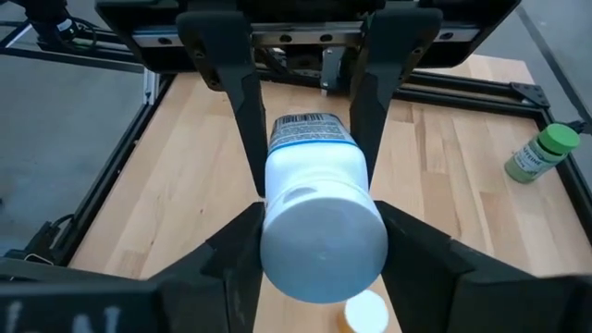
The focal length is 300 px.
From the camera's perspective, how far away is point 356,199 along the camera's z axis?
0.084 m

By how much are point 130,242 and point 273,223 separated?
40.0 cm

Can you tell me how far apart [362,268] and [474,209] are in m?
0.456

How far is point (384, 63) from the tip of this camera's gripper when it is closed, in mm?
80

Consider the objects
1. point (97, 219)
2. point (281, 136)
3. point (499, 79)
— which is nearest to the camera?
point (281, 136)

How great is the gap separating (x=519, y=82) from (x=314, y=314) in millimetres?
651

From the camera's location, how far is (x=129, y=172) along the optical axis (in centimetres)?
46.9

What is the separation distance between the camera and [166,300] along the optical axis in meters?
0.040

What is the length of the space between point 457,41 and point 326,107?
1.336 ft

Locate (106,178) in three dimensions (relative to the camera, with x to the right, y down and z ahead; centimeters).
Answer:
(-29.3, 1.9, 45.8)

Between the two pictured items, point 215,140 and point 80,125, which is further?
point 80,125

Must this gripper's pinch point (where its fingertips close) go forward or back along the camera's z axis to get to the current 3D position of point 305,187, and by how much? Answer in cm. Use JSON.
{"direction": "back", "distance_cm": 2.1}

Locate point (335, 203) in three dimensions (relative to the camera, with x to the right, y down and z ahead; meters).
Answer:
(0.011, 0.010, 0.082)

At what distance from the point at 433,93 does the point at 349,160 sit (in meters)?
0.568

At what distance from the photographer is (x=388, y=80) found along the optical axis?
0.459ft

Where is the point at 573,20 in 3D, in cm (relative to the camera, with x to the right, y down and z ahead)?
(255.6, -134.0, 273.6)

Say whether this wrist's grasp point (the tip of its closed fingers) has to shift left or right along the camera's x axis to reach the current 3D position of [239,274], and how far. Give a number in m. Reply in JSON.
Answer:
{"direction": "left", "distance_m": 0.024}

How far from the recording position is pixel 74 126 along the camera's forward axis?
1.281m

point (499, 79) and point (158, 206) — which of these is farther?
point (499, 79)

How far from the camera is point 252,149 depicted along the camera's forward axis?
148 millimetres

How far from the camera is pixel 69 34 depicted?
0.585 metres

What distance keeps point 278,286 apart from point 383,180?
1.381 ft

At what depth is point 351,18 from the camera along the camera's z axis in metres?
0.155

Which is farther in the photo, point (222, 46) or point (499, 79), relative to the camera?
point (499, 79)

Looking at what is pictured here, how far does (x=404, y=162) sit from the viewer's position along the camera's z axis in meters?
0.507

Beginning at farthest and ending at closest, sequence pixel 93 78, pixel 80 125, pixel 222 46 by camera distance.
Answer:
1. pixel 93 78
2. pixel 80 125
3. pixel 222 46

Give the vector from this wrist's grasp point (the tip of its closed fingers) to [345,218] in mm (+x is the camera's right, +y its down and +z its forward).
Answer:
(3, -4, -26)
